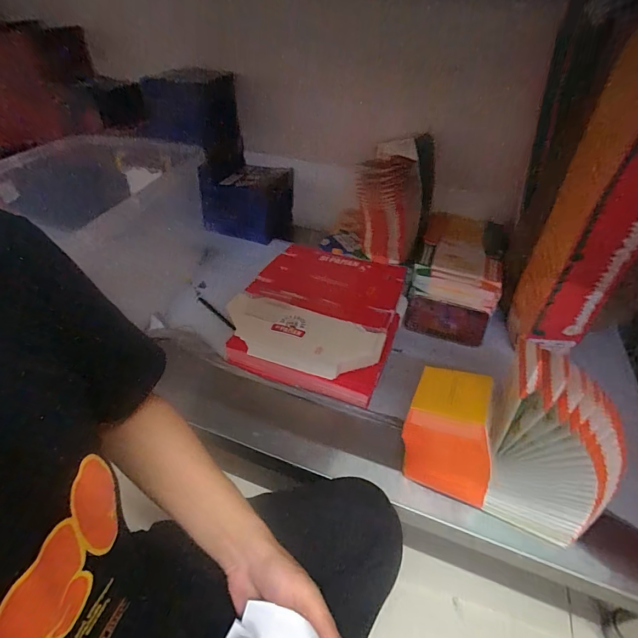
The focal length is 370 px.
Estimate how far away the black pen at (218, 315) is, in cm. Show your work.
Opposite edges: (197, 296), (235, 330)
Actual size across the line of sight ≈ 11.5 cm
Size in pixels = √((235 − 197)² + (330 − 296)²) = 51 px
Depth = focal length × actual size / size in pixels = 370 × 11.5 / 51 = 83.4 cm
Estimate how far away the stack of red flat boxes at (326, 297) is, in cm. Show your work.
Opposite edges: (245, 290), (395, 336)
Actual size across the line of sight ≈ 33.2 cm
Size in pixels = √((395 − 245)² + (336 − 290)²) = 157 px
Depth = focal length × actual size / size in pixels = 370 × 33.2 / 157 = 78.2 cm
